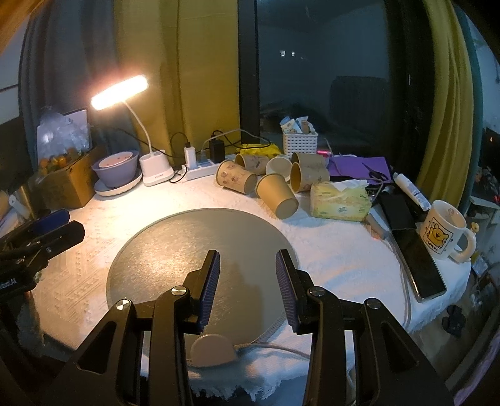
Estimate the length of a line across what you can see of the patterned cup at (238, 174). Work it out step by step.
Actual span ~ 6.2 cm
Edges: (233, 190), (241, 165)
Span in pixels = sqrt((241 - 233)**2 + (190 - 165)**2) = 26 px
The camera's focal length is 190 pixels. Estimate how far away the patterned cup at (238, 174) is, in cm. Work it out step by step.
Distance = focal length * actual span / span in pixels = 190 * 6.2 / 26 = 45.3 cm
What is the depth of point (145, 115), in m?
0.476
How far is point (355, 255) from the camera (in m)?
0.279
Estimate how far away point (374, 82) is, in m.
0.653
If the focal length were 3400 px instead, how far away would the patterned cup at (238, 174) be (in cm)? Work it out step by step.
Distance = focal length * actual span / span in pixels = 3400 * 6.2 / 26 = 810.8 cm
